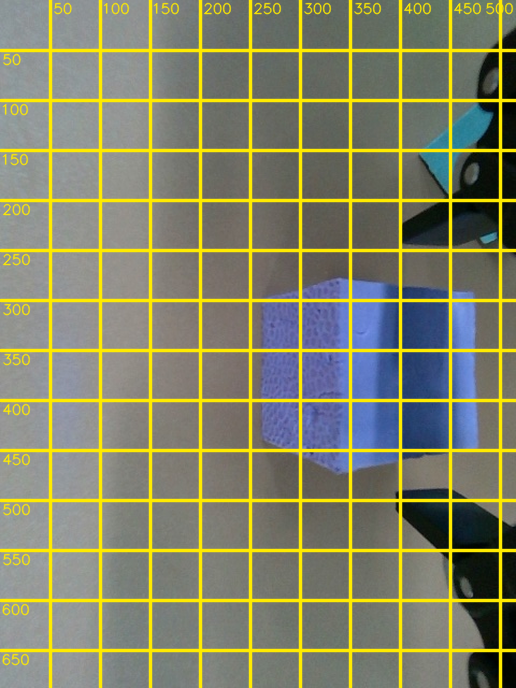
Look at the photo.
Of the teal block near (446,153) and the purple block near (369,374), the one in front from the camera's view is the purple block.
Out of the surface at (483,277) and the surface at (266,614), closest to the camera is the surface at (266,614).
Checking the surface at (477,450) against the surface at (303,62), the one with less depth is the surface at (303,62).
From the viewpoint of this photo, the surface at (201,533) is 6.5 in away.
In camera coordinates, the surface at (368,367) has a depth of 5.1 in.
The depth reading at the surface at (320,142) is 7.7 in.
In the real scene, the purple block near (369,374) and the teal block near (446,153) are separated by 6.2 in, point to point.
